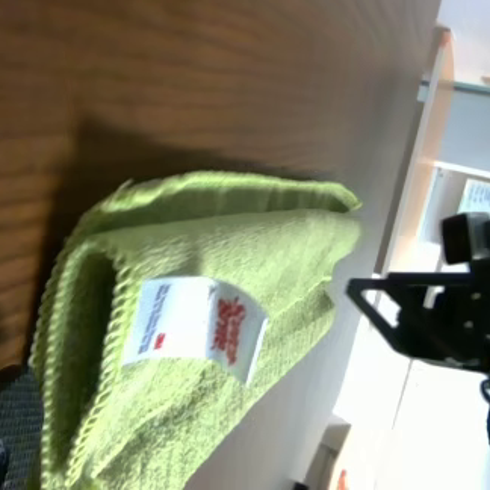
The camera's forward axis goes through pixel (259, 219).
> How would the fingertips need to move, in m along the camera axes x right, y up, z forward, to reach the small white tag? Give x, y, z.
[-0.015, 0.005, 0.042]
